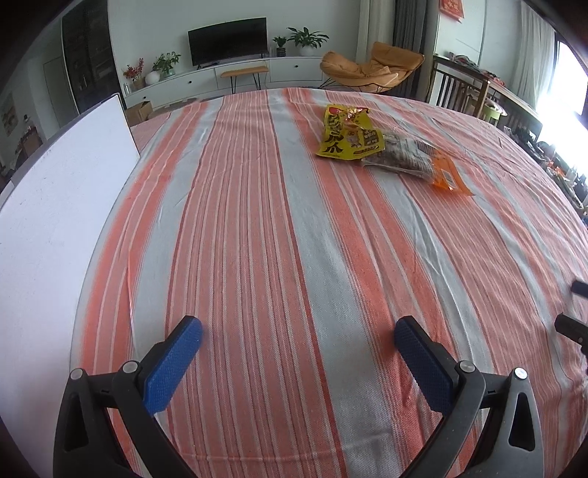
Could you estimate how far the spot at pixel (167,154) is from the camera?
223mm
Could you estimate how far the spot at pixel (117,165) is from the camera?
181mm
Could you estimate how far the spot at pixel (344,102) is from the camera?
310mm
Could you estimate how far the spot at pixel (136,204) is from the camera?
171mm
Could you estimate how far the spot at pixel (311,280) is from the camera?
126mm
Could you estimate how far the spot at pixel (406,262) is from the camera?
132mm
